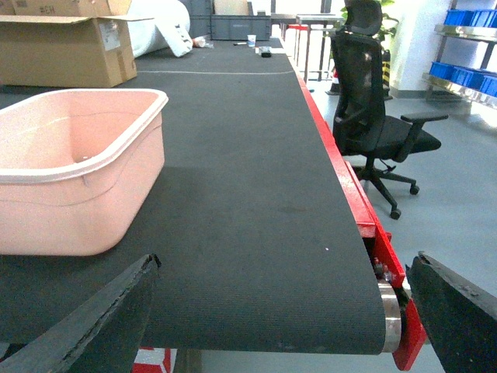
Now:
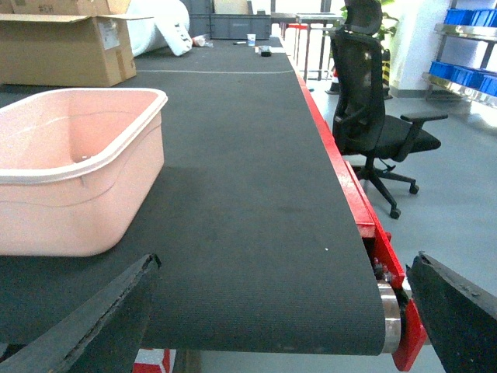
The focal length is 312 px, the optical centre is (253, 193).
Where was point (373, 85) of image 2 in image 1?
[374, 85]
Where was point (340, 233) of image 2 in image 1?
[341, 233]
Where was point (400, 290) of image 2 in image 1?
[400, 289]
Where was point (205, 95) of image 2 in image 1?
[205, 96]
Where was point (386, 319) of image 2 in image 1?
[386, 319]
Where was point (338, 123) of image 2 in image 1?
[338, 123]
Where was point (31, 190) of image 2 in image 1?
[33, 190]
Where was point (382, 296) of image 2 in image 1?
[382, 296]
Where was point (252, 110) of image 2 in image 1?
[253, 111]
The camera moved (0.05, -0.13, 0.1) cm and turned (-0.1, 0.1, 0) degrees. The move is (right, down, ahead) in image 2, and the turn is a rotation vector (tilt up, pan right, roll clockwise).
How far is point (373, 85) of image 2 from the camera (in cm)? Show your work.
Same point in image 1: (374, 85)
Lens distortion: small
Corrected for the turn = (374, 85) rotated by (0.1, -0.1, 0) degrees = (373, 84)
Shift in y = 84 − 85 = -1 px, too small to triangulate
Estimated depth ≈ 149.0 cm
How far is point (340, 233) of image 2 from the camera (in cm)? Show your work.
Same point in image 1: (341, 233)
Lens distortion: small
Corrected for the turn = (341, 233) rotated by (0.1, -0.1, 0) degrees = (340, 232)
Shift in y = 232 − 233 = -1 px, too small to triangulate
Estimated depth ≈ 44.8 cm
